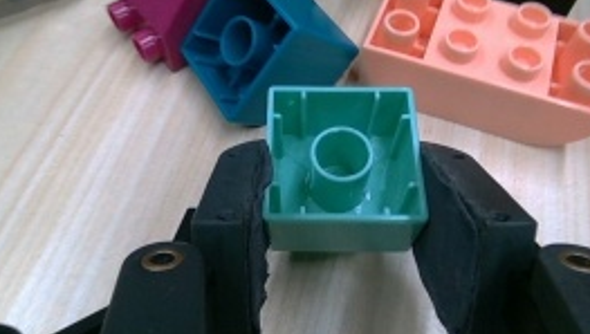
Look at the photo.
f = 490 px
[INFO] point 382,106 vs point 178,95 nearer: point 382,106
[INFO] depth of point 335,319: 11cm
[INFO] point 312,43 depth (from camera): 12cm
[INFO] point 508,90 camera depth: 12cm
